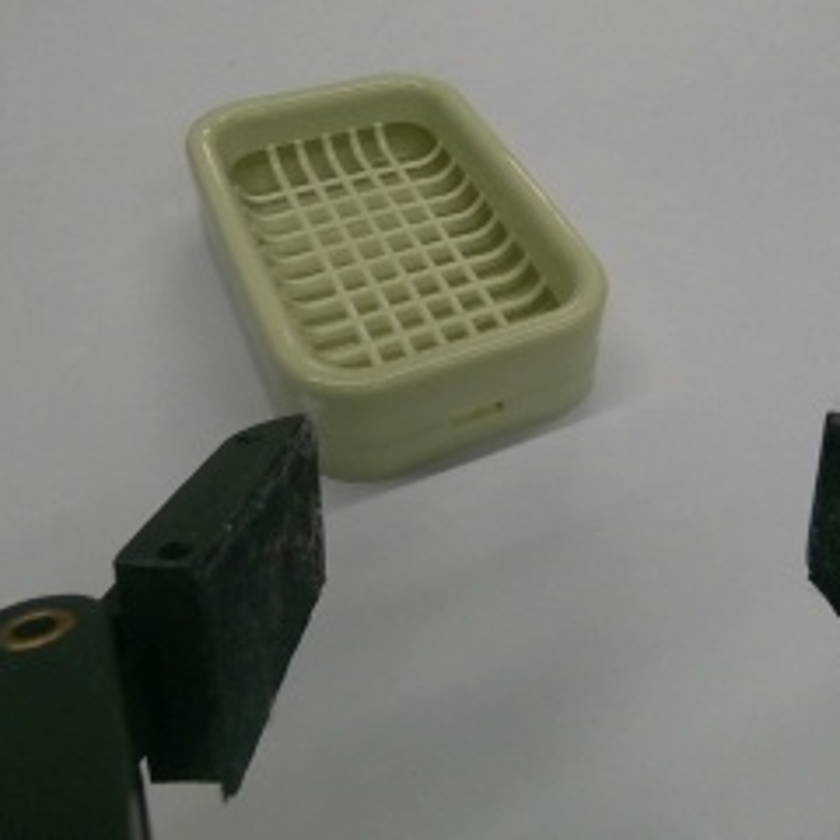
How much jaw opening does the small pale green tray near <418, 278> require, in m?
0.085 m
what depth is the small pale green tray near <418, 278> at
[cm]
20.7 cm
